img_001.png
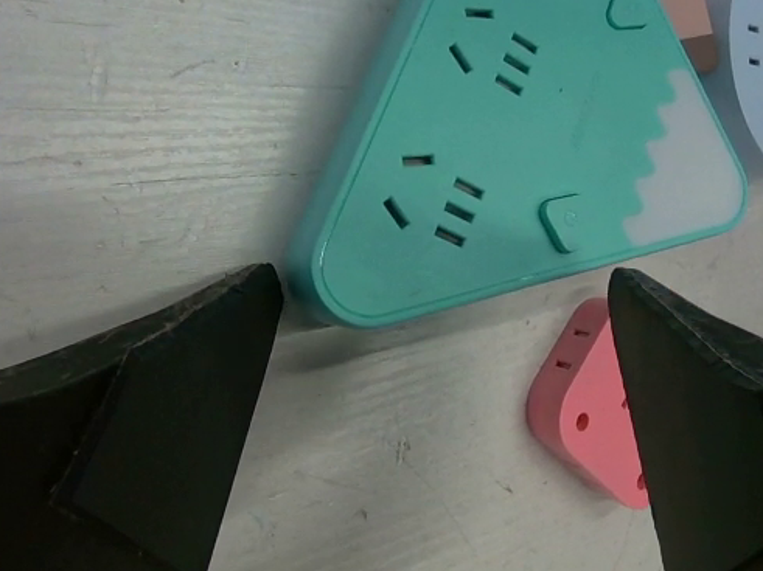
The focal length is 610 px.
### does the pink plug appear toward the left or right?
Right

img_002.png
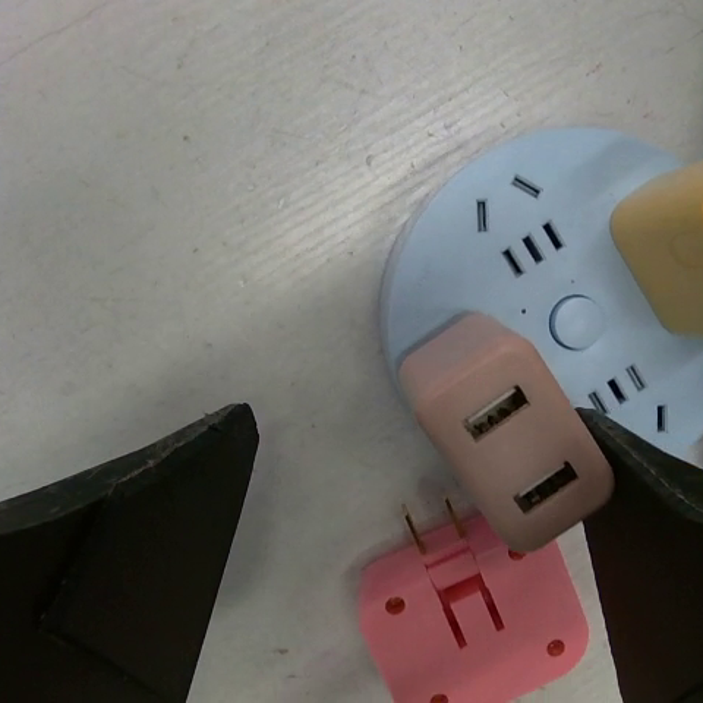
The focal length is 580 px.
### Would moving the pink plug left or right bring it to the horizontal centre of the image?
Left

